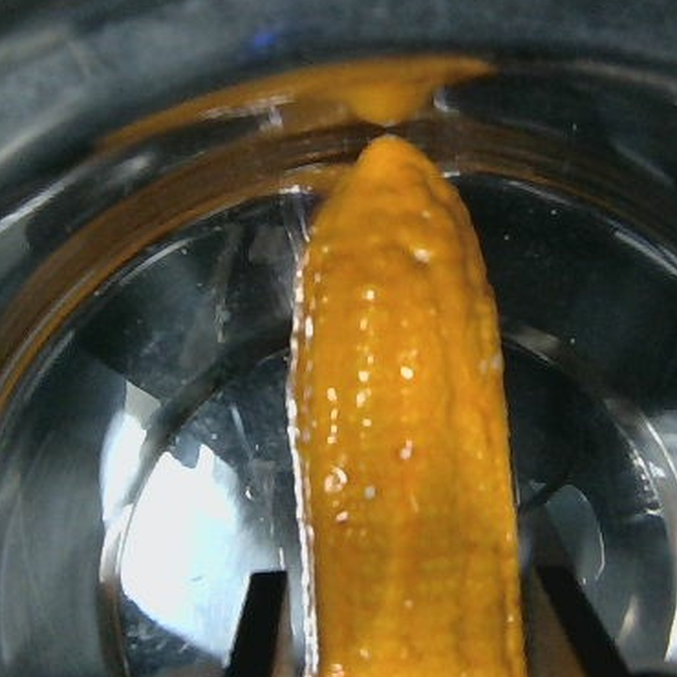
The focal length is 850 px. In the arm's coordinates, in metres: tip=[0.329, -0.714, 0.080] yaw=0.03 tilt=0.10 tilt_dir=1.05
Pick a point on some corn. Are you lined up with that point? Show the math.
Corn: at (397, 394)
Where the gripper would land: (409, 621)
Error right in the picture ~ -0.002 m
Error up in the picture ~ 0.044 m
Picture right, in the arm's axes = (cos(yaw), sin(yaw)) = (cos(0.03), sin(0.03)) = (1.000, 0.030)
Picture up, in the arm's axes = (-sin(yaw), cos(yaw)) = (-0.030, 1.000)
Move = error right * picture right + error up * picture up = -0.002 * (1.000, 0.030) + 0.044 * (-0.030, 1.000) = (-0.003, 0.044) m
Target = tip + move = (0.329, -0.714) + (-0.003, 0.044) = (0.326, -0.670) m
Distance to move = sqrt((-0.003)**2 + 0.044**2) = 0.044 m
Lined up (within 0.02 m)? 0.044 >= 0.02, so no
